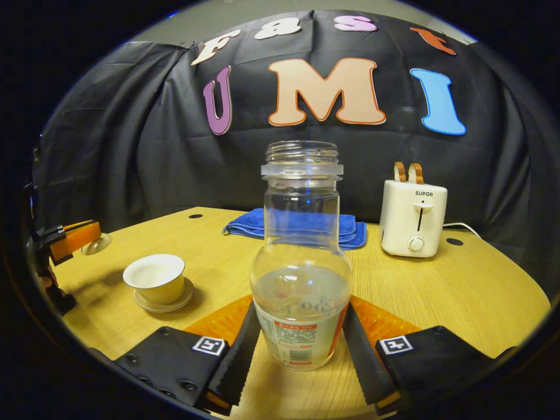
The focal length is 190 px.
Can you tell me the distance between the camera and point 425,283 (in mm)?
202

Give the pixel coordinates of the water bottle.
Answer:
(301, 274)

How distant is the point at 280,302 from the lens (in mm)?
77

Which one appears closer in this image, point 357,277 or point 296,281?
point 296,281

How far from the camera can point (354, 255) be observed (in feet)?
1.121

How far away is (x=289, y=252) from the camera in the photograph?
84 millimetres

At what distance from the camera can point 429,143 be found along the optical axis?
0.370m

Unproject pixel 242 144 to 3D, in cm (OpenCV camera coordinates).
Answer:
(-14.3, -26.8, 63.5)

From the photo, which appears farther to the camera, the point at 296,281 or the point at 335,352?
the point at 335,352

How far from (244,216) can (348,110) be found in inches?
18.90

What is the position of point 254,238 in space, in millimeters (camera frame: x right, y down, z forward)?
(-65, 79, 454)

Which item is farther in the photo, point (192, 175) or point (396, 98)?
point (192, 175)

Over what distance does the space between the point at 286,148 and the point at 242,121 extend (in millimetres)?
643

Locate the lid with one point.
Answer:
[97, 242]

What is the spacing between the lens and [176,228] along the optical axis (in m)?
0.542

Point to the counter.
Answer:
(454, 291)

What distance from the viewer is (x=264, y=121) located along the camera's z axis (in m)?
0.571

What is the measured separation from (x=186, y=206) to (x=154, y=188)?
0.877 ft

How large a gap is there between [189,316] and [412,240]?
381 millimetres

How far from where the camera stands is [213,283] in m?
0.259
